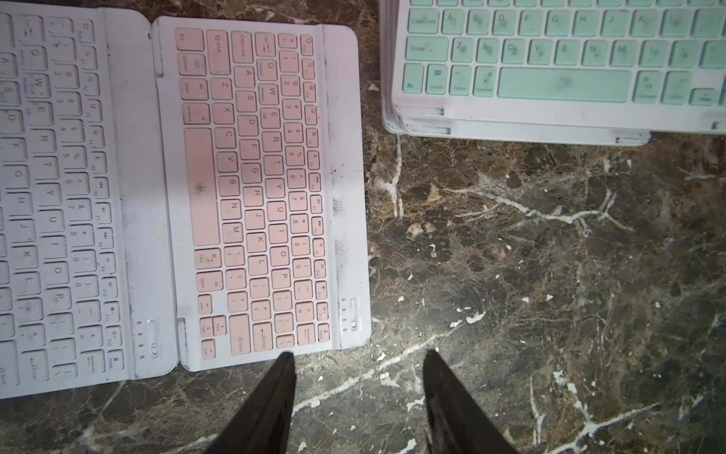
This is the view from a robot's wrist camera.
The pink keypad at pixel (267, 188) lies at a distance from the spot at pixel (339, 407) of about 191 mm.
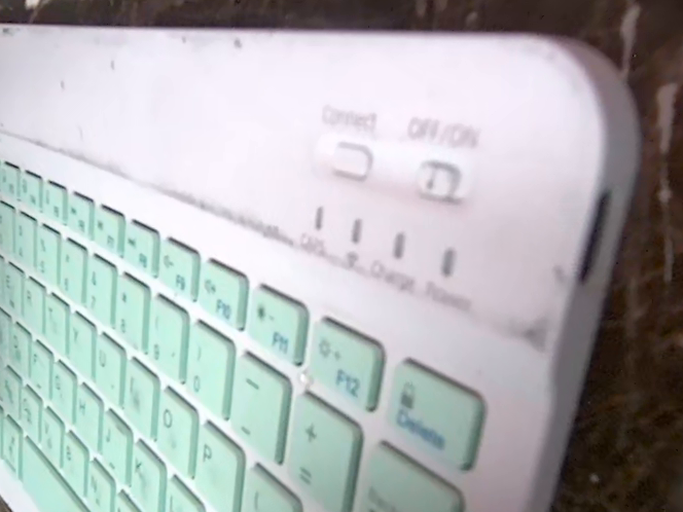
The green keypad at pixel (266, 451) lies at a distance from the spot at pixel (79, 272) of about 83 mm.
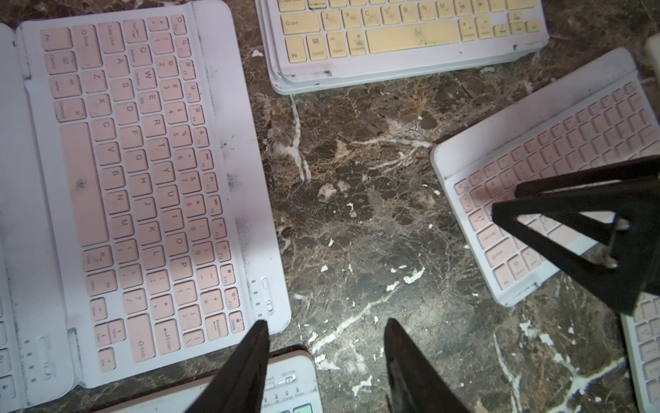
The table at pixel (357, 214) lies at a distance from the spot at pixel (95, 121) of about 206 mm.
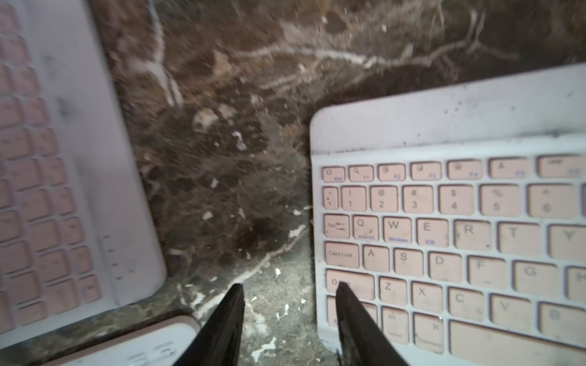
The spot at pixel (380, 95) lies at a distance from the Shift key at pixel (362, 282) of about 120 mm.
